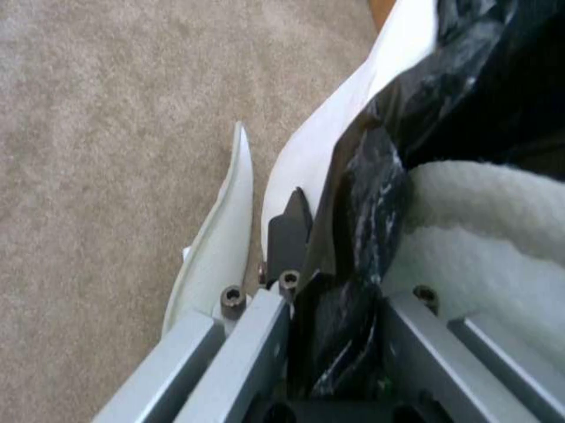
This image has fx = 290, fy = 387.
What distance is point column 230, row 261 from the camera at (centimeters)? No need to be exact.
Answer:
approximately 32 centimeters
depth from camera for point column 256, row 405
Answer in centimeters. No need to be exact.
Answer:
approximately 7 centimeters
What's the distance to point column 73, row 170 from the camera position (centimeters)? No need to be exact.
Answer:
approximately 34 centimeters
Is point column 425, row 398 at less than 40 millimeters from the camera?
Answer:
no
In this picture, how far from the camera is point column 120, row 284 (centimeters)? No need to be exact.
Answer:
approximately 32 centimeters
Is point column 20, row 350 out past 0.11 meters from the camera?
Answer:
yes
